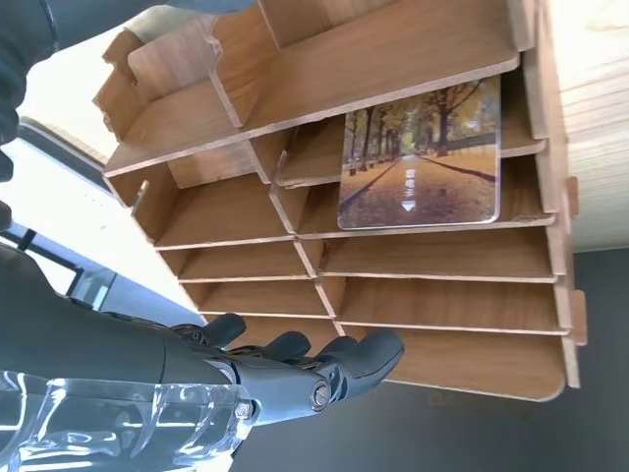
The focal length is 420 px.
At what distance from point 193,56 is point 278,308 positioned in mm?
145

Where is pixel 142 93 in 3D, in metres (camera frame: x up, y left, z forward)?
(0.086, 0.104, 0.251)

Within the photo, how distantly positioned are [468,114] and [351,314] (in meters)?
0.117

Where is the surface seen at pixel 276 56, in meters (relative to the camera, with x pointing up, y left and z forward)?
(0.086, 0.018, 0.203)

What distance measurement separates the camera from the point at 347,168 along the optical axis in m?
0.168

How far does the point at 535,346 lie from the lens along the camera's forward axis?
0.624 ft

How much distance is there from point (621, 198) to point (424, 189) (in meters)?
0.198

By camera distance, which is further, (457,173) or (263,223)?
(263,223)

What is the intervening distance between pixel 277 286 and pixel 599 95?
0.647 feet

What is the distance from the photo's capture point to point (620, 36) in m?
0.196

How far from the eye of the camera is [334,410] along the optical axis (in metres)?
0.330

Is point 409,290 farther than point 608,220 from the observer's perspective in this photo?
No

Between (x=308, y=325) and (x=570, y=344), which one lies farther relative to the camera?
(x=308, y=325)

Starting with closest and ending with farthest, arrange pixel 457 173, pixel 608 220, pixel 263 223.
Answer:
pixel 457 173 < pixel 263 223 < pixel 608 220

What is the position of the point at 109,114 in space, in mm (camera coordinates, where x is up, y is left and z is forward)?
(69, 117, 236)

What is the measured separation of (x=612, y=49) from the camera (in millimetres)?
202

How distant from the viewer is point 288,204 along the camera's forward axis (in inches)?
7.64

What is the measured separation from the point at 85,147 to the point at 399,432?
35.2 centimetres

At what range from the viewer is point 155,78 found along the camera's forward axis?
24.2 centimetres

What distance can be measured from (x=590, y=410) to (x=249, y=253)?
21.5 cm

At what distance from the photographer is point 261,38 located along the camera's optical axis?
0.195 metres

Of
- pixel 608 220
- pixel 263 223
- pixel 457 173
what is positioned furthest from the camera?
pixel 608 220

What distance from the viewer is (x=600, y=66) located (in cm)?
20.9
